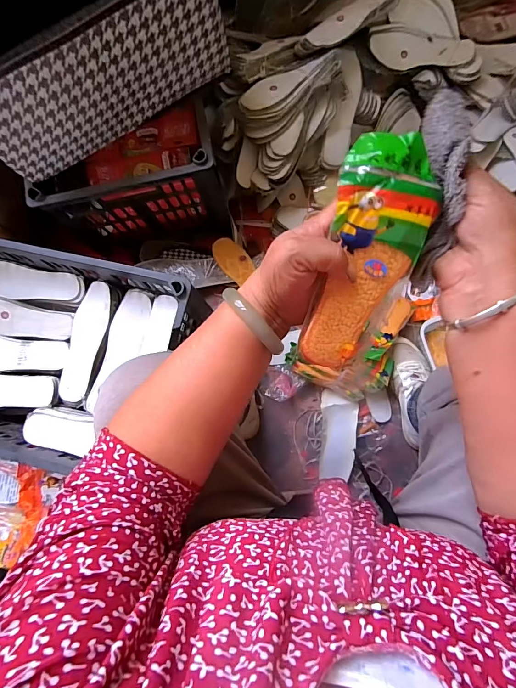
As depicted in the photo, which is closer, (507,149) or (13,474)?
(507,149)

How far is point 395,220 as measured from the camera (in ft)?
0.859

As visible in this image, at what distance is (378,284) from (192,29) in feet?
1.676

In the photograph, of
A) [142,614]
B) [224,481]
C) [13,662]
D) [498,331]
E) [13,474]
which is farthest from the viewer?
[13,474]

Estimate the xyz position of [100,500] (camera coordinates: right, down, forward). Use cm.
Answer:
(-11.3, 11.2, 25.3)

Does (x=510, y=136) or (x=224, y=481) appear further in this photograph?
(x=510, y=136)

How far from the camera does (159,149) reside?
83.8 cm

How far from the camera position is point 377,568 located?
25.0cm

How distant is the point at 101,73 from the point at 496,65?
865mm

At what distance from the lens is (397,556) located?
0.257 meters

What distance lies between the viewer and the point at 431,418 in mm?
430

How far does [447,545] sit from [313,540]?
0.103 meters

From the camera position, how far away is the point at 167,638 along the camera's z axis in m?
0.188

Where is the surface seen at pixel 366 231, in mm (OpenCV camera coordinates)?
(81, -84, 266)

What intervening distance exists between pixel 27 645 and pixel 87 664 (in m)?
0.030

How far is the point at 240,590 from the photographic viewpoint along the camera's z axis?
222 millimetres

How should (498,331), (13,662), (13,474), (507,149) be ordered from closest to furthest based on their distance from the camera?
(13,662) → (498,331) → (507,149) → (13,474)

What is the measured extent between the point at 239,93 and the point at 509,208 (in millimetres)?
640

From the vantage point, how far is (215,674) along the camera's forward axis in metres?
0.176

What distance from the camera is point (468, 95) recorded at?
787 mm

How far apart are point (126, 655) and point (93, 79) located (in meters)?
0.651

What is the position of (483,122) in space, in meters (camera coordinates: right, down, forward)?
(0.461, -0.453, 0.724)

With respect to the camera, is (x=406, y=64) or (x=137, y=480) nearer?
(x=137, y=480)
